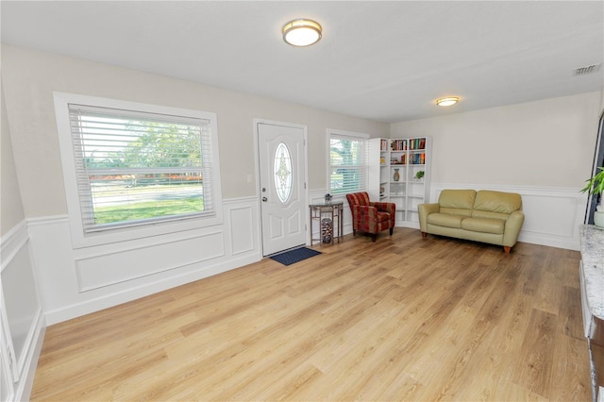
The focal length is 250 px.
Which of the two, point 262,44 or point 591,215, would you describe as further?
point 591,215

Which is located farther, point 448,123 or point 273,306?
point 448,123

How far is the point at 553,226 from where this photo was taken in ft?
13.2

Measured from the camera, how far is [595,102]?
140 inches

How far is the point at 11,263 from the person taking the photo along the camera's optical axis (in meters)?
1.63

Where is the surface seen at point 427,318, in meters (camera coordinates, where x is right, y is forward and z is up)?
(1.10, 2.22, -1.03)

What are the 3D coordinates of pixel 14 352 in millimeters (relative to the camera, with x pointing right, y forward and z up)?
(-1655, 1455, -872)

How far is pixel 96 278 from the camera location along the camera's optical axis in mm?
2443

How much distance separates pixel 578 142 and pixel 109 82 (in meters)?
6.10

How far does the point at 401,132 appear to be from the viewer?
579 cm

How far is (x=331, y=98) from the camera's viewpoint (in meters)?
3.70

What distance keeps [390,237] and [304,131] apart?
253cm

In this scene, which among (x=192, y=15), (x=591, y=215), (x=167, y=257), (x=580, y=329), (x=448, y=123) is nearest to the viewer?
(x=192, y=15)

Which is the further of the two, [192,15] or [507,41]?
[507,41]

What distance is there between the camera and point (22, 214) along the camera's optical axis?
6.66 ft

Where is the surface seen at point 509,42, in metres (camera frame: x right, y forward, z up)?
(1.73, 2.11, 1.32)

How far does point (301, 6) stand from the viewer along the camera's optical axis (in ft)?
5.28

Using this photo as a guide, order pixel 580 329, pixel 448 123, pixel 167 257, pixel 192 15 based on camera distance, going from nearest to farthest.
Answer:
pixel 192 15, pixel 580 329, pixel 167 257, pixel 448 123

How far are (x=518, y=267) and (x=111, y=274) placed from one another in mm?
4755

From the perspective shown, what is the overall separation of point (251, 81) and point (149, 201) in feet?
5.79

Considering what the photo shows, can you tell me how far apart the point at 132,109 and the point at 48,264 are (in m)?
1.60

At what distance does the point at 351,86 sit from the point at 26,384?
3794 mm

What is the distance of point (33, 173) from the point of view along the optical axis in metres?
2.12
